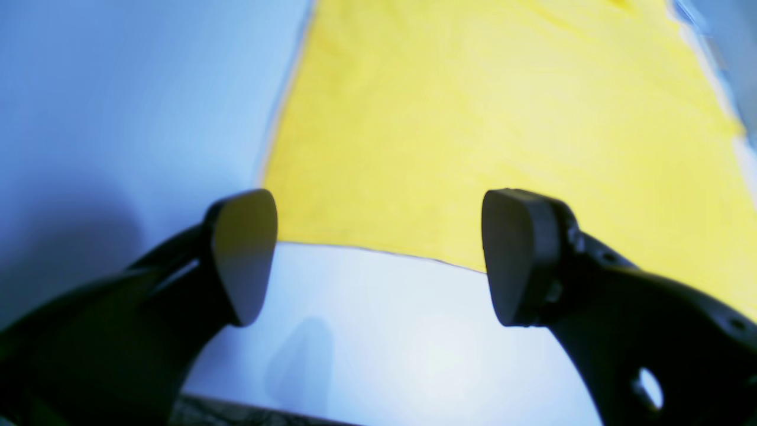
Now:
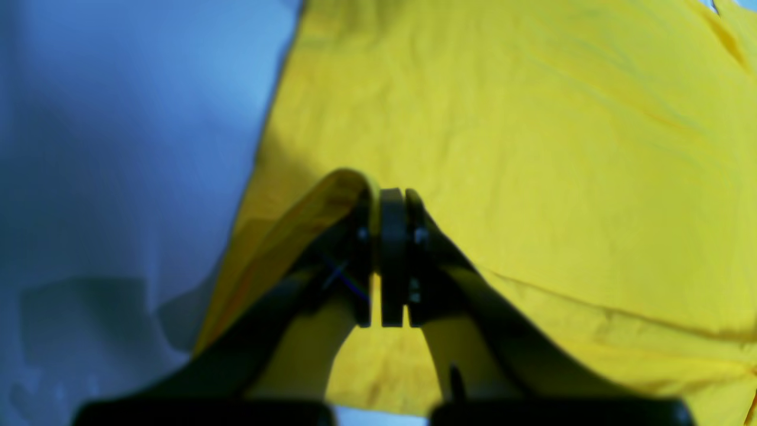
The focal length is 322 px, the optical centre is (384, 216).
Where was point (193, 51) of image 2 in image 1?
out of view
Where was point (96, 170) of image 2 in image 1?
out of view
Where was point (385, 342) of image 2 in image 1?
[389, 104]
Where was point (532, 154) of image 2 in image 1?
[477, 26]
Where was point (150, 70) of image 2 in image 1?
out of view
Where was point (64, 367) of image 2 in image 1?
[183, 80]
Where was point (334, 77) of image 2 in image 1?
out of view
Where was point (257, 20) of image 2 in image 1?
out of view
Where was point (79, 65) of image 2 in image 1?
out of view
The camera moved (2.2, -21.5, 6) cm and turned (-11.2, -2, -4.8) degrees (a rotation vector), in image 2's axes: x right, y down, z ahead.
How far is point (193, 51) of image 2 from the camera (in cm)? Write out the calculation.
Same point in image 1: out of view, so can't triangulate
Depth by eye ~ 16.9 cm
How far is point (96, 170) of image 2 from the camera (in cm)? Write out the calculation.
Same point in image 1: out of view, so can't triangulate
Depth by eye ~ 15.3 cm
